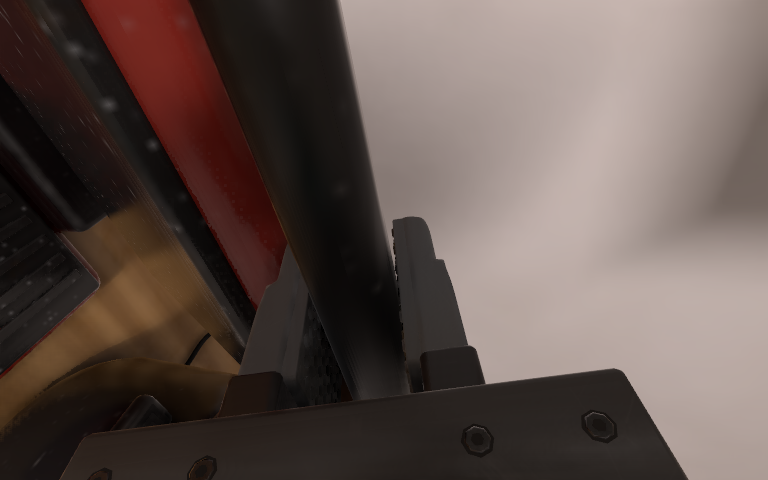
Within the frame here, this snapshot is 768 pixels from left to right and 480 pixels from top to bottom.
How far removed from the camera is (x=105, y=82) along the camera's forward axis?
97mm

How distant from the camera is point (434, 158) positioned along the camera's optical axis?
39.8cm

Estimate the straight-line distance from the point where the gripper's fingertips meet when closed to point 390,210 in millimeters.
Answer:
331

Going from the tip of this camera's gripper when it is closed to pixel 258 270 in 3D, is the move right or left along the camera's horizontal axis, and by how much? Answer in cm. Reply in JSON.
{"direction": "left", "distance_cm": 4.1}

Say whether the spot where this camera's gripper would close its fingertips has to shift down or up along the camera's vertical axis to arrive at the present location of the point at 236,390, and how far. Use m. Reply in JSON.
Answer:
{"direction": "down", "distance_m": 0.021}

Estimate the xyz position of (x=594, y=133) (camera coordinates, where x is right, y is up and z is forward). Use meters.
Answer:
(0.188, 0.095, 0.340)

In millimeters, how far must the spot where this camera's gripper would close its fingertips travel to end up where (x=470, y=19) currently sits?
271

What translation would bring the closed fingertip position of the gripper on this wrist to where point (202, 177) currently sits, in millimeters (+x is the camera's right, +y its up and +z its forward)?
(-50, 29, -14)

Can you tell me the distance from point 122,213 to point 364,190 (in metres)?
0.184

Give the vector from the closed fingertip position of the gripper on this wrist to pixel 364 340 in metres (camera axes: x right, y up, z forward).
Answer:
(0.001, -0.015, -0.039)

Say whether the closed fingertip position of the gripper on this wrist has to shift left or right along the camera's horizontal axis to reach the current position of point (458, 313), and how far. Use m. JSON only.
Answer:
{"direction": "right", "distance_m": 0.023}

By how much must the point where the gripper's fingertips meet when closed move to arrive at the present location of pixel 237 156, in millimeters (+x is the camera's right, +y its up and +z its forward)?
(-39, 36, -13)

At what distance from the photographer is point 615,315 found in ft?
1.537

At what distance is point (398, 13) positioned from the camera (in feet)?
1.052

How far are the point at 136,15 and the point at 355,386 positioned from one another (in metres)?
0.109

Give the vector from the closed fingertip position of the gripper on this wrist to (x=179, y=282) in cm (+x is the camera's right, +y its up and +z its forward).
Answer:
(-10.2, -1.3, 6.9)

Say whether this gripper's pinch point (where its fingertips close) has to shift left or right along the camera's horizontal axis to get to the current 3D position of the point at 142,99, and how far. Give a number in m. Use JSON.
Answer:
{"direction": "left", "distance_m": 0.059}

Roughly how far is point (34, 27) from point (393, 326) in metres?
0.113

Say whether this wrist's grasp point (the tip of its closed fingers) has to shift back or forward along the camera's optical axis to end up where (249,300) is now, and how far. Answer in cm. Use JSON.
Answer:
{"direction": "forward", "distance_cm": 2.3}

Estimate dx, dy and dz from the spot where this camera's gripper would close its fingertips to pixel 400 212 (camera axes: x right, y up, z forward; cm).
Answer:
(2.6, 4.3, 32.5)
